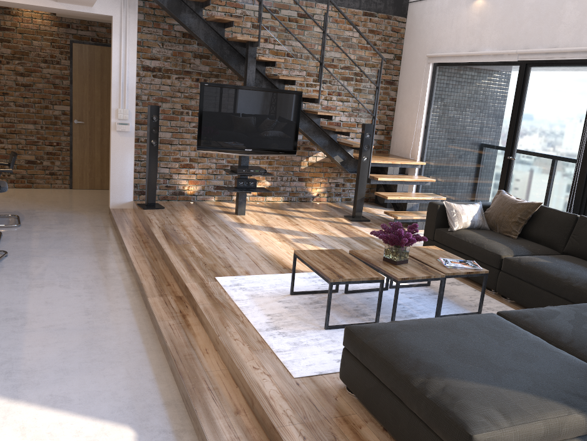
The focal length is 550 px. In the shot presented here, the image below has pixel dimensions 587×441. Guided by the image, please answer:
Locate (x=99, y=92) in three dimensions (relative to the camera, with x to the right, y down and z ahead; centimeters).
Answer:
(-283, -187, 813)

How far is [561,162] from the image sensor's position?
556 cm

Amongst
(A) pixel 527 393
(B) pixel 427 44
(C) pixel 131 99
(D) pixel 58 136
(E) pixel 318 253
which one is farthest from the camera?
(D) pixel 58 136

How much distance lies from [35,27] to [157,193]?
2975 millimetres

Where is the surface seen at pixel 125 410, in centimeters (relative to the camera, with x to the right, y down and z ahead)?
(-88, 99, 291)

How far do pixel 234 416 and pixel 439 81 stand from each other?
5754mm

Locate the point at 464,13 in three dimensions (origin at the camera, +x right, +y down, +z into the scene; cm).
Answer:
(208, -251, 673)

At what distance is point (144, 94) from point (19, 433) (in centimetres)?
480

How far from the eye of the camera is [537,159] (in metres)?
5.82

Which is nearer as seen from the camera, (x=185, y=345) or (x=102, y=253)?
(x=185, y=345)

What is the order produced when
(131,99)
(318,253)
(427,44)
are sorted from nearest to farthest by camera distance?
1. (318,253)
2. (131,99)
3. (427,44)

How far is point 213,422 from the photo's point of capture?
8.85 ft

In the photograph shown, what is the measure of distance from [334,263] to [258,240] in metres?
1.89

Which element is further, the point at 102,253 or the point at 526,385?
the point at 102,253

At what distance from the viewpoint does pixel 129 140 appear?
6.77 meters

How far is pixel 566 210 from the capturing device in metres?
5.48

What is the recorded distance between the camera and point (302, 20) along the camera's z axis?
6252 millimetres

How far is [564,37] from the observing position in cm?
541

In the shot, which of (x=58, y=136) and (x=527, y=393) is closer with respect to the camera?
(x=527, y=393)

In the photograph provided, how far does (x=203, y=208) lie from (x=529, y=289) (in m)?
4.01

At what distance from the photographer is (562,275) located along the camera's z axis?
4.07 meters

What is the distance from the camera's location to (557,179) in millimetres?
5590

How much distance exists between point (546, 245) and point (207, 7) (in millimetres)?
4691
